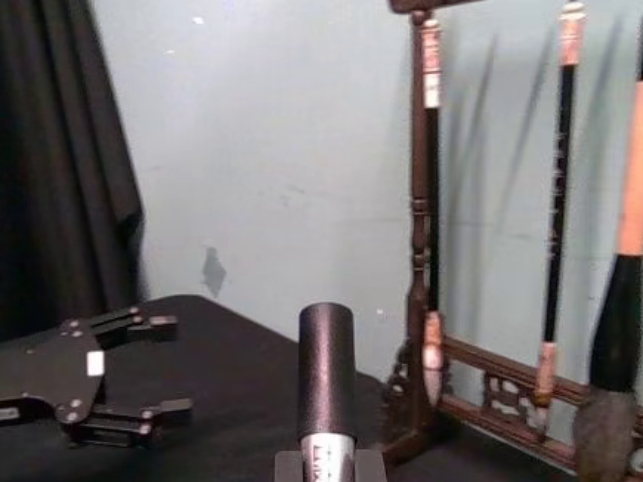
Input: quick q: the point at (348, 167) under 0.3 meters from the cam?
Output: No
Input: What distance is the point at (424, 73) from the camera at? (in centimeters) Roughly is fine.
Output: About 36 centimeters
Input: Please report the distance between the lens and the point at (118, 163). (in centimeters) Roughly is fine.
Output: About 96 centimeters
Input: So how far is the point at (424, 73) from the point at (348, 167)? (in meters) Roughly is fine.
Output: About 0.21 meters
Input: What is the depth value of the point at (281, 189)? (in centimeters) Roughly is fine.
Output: About 66 centimeters
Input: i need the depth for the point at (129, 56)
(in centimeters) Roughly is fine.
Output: About 89 centimeters
